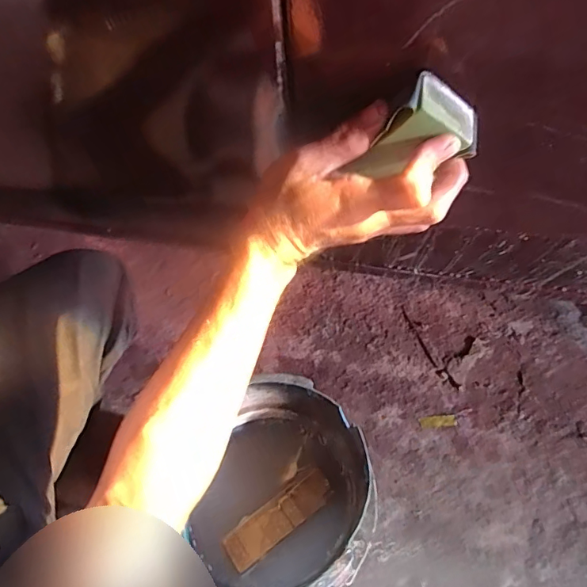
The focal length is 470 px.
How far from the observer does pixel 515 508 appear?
704mm

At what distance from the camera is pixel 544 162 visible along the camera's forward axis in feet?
1.179

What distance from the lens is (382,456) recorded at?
2.490ft

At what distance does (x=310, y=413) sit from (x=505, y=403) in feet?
1.239

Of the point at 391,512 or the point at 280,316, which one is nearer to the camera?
the point at 391,512

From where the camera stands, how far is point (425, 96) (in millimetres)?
309

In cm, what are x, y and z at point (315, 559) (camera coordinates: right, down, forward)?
(2.8, 33.0, 56.2)

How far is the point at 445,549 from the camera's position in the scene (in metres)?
0.670

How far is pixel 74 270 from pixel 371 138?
441 mm

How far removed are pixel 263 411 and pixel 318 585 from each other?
24.1 centimetres

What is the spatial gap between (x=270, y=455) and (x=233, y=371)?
294 millimetres

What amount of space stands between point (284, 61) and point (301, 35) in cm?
16.7

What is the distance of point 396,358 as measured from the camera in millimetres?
858

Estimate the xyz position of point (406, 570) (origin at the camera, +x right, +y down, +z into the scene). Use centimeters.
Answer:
(16.6, 40.7, 65.9)

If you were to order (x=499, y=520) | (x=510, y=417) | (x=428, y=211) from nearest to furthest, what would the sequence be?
(x=428, y=211), (x=499, y=520), (x=510, y=417)

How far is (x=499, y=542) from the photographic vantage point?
2.220ft

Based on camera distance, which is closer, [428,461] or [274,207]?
[274,207]

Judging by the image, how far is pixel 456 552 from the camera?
2.187 ft

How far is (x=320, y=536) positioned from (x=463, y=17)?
659 millimetres

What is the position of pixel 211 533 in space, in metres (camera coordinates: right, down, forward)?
(-0.107, 0.312, 0.597)

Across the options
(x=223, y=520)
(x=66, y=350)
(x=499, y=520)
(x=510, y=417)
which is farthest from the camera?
(x=510, y=417)

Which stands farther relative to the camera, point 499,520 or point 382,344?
point 382,344

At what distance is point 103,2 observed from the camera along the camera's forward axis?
544 mm
